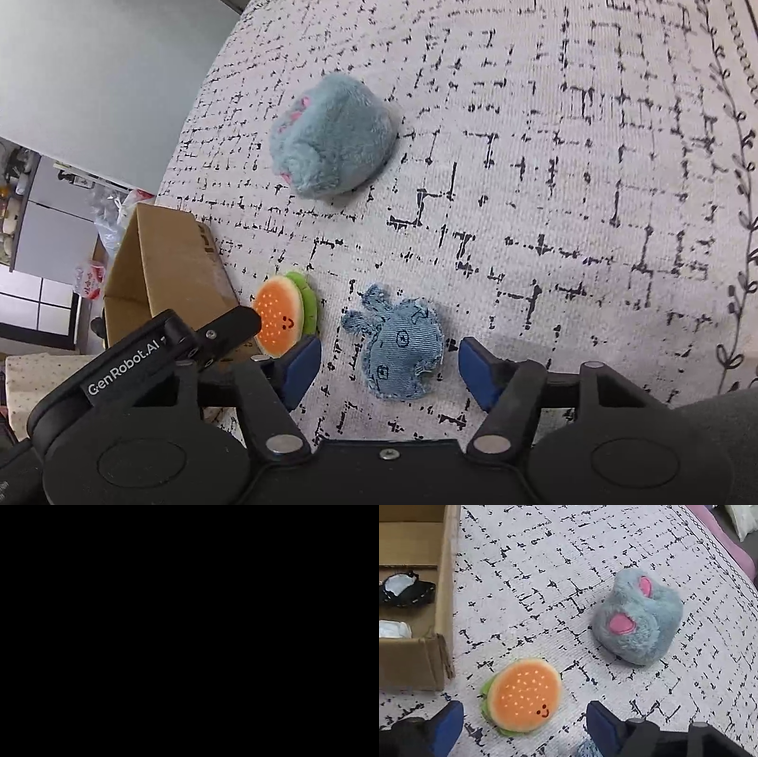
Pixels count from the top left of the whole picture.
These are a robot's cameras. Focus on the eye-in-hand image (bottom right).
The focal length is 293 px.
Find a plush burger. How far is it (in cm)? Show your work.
Location: (522, 694)
Edges: (491, 720), (557, 671)
Span in the image = sqrt((557 - 491)^2 + (720 - 671)^2) = 82 px
Physical span: about 6.0 cm
Depth = focal length * physical span / span in the image = 293 * 6.0 / 82 = 21.4 cm
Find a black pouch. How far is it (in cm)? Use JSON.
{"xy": [399, 588], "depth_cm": 22.2}
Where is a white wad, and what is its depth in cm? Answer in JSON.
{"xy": [383, 629], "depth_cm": 19.7}
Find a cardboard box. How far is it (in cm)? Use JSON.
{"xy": [446, 539], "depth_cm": 16.9}
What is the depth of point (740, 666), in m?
0.320
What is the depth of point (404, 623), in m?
0.211
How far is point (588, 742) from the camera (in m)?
0.218
